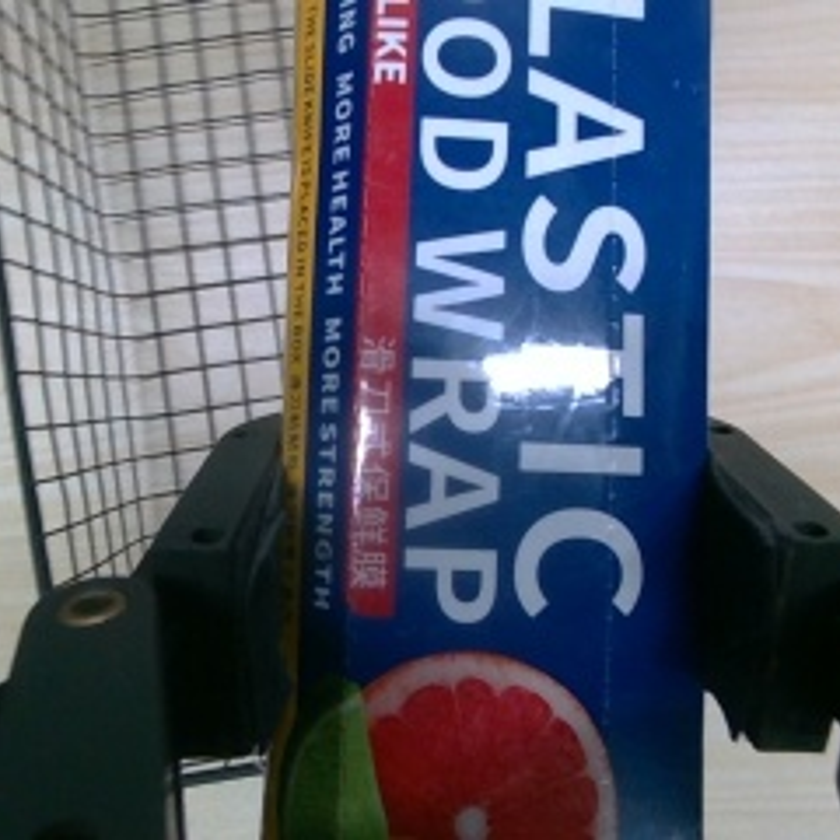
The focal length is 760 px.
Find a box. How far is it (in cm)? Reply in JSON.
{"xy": [498, 376], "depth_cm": 8.1}
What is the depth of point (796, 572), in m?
0.070
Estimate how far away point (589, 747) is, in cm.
7.9
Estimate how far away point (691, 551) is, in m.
0.083
